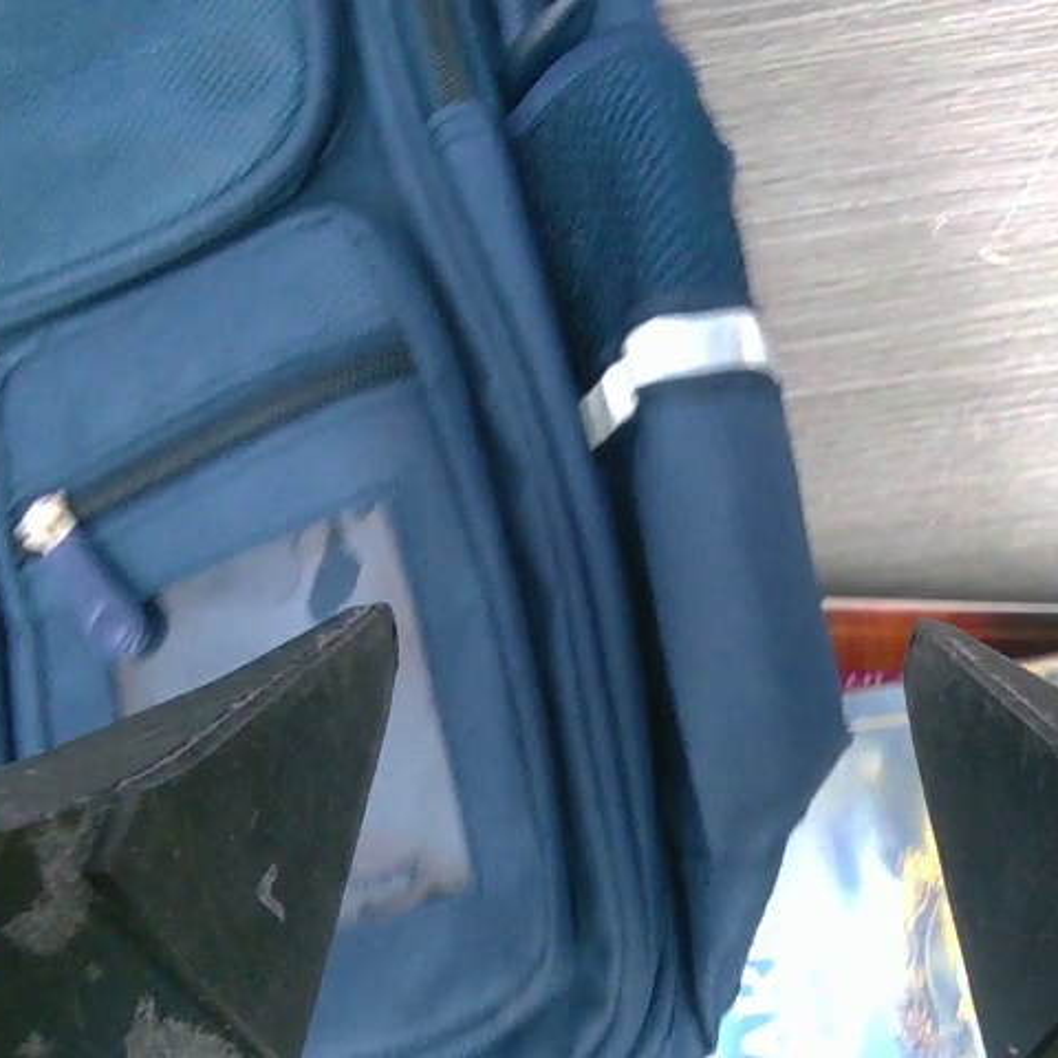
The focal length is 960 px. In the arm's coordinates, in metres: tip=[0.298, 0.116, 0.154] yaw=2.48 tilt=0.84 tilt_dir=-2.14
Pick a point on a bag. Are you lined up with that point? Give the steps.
Bag: pixel (245, 331)
Spot straight below the gripper: (664, 613)
Error right in the image ≈ -0.099 m
Error up in the image ≈ 0.059 m
Image right, in the arm's axes = (cos(yaw), sin(yaw)) = (cos(2.48), sin(2.48)) = (-0.789, 0.614)
Image up, in the arm's axes = (-sin(yaw), cos(yaw)) = (-0.614, -0.789)
Move = error right * image right + error up * image up = -0.099 * (-0.789, 0.614) + 0.059 * (-0.614, -0.789) = (0.042, -0.107) m
New position = tip + move = (0.298, 0.116) + (0.042, -0.107) = (0.340, 0.009) m
Length of the move = sqrt(0.042^2 + (-0.107)^2) = 0.115 m
Lined up (within 0.02 m)? 0.115 >= 0.02, so no
